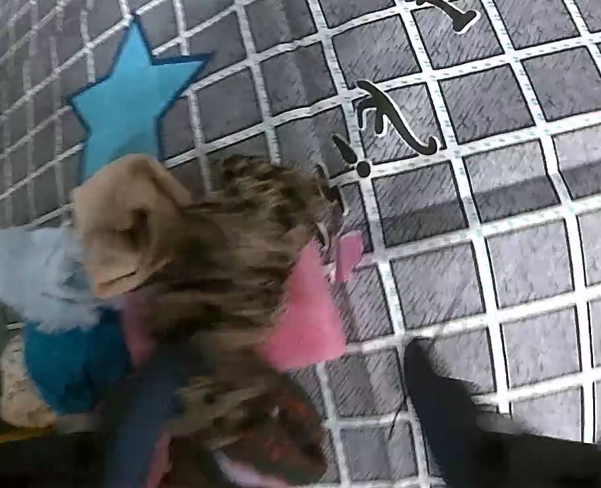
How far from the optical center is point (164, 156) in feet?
0.732

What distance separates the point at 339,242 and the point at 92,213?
111 mm

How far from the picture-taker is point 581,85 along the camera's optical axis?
0.464 feet

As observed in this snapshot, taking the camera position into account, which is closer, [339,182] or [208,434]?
[208,434]

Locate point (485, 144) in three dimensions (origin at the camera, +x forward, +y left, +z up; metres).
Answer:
(0.160, -0.080, 0.042)

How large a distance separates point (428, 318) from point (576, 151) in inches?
3.94

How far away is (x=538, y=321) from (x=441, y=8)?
150mm

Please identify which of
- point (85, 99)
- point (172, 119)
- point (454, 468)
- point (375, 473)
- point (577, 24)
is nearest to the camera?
point (454, 468)

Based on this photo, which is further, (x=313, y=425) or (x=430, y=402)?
(x=313, y=425)

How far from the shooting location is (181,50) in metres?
0.219

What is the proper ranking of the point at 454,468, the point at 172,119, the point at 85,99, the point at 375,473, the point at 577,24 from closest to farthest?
the point at 454,468
the point at 577,24
the point at 375,473
the point at 172,119
the point at 85,99

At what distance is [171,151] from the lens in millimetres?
221

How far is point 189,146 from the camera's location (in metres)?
0.216

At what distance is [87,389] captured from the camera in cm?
20.2

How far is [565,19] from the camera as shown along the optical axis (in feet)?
0.464

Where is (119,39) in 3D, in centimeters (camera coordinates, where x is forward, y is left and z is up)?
(23.9, 12.6, 14.2)

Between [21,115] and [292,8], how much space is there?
0.844 ft

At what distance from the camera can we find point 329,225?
18.6 centimetres

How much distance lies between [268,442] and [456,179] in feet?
0.440

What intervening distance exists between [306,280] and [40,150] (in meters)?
0.246

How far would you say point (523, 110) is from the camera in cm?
15.3

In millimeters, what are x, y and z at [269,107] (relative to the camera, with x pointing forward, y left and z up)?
(198, 15, 69)

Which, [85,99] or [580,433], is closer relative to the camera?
[580,433]
